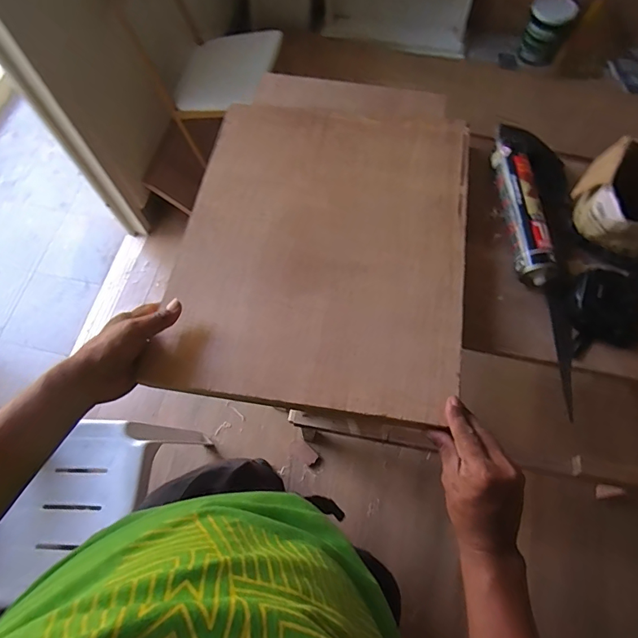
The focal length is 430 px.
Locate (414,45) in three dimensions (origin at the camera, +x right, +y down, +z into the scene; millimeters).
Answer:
(434, -1242, 1954)

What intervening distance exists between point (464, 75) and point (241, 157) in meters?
1.733

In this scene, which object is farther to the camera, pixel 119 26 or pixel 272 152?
pixel 119 26

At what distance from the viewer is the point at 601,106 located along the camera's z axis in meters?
1.659

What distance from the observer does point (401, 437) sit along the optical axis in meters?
1.001

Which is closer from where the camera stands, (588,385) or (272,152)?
(272,152)

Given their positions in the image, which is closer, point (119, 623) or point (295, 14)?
point (119, 623)

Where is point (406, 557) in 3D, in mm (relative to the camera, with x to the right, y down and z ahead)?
(235, 643, 1160)

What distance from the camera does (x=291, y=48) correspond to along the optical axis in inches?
80.66

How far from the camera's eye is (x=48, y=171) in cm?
172.5

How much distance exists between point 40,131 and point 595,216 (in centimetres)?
202.3

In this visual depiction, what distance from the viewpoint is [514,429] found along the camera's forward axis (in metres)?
1.318

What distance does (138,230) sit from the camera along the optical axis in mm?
1583

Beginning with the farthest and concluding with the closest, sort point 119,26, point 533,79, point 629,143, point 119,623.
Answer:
point 533,79 > point 119,26 > point 629,143 > point 119,623

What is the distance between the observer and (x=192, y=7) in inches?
72.24

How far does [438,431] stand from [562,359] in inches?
7.44

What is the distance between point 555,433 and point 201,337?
1.178m

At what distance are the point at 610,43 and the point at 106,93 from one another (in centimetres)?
189.2

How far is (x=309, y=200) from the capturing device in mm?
585

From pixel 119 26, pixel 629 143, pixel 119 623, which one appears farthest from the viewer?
pixel 119 26

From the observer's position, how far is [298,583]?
11.59 inches

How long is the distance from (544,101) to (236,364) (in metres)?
1.841

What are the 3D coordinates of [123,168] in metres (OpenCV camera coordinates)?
(-0.665, -0.512, 1.464)
